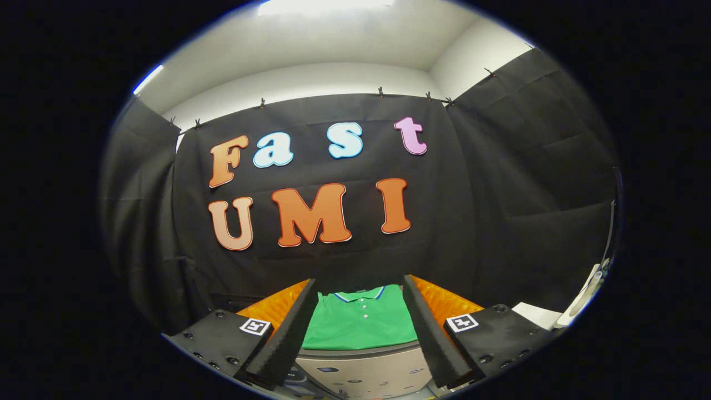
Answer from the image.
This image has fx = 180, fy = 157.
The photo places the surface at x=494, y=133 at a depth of 97.0 cm.
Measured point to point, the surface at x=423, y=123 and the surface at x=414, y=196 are 74.2 cm apart.
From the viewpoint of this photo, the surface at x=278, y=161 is 99.8 cm away.
